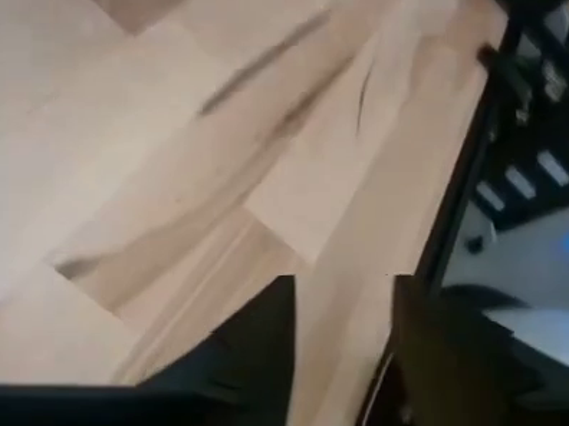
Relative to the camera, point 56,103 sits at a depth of 7 inches.
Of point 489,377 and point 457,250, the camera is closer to point 489,377.
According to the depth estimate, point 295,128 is 10 inches from the camera.
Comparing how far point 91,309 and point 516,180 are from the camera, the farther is point 516,180.
